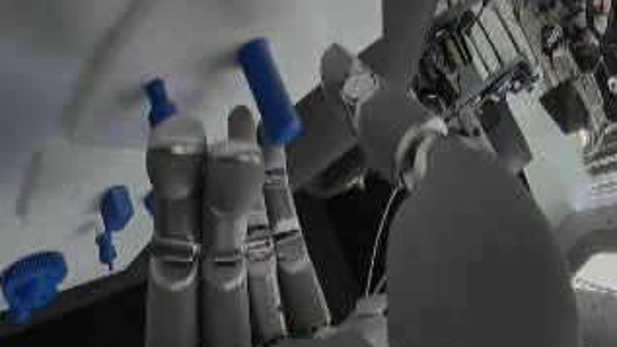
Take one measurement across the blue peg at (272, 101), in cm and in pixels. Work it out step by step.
Actual size: about 4.5 cm
Edges: (249, 41), (289, 142)
Size in pixels = sqrt((289 - 249)^2 + (142 - 41)^2) = 109 px
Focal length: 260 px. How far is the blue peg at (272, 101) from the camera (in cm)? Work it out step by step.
Depth = focal length * actual size / size in pixels = 260 * 4.5 / 109 = 10.7 cm
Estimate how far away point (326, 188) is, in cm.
143.4
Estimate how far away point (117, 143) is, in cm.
10.8
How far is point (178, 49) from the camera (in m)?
0.091
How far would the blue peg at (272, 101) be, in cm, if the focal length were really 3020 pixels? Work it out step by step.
Depth = focal length * actual size / size in pixels = 3020 * 4.5 / 109 = 124.7 cm
